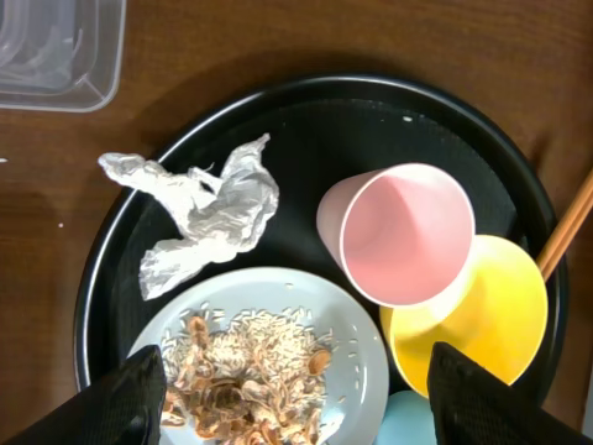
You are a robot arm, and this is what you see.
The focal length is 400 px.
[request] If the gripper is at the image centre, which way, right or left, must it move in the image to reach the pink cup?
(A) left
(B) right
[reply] (B)
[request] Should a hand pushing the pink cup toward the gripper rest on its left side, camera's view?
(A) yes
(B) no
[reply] (B)
